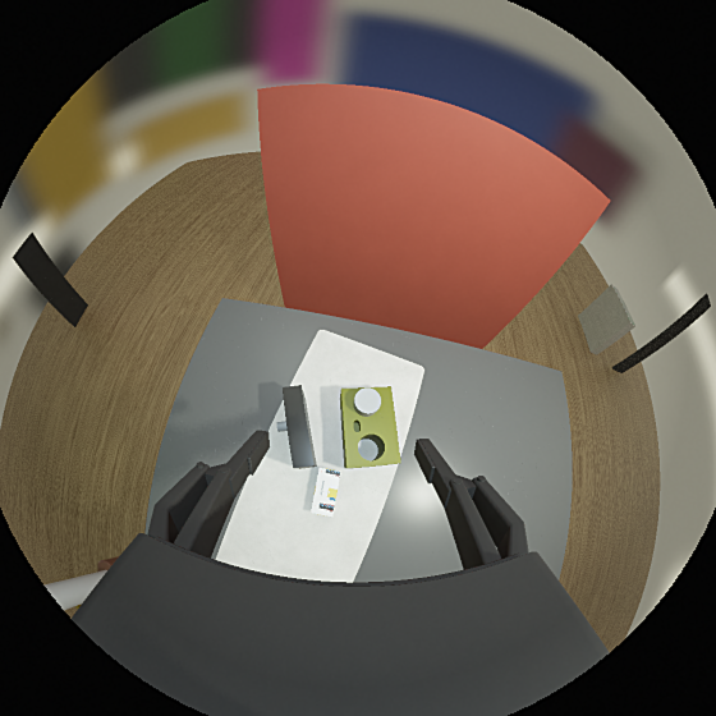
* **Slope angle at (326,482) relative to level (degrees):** 0
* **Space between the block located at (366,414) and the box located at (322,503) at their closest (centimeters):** 0.7
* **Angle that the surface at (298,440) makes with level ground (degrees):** 0
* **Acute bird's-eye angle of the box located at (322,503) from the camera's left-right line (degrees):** 81
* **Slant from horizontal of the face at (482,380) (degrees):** 0
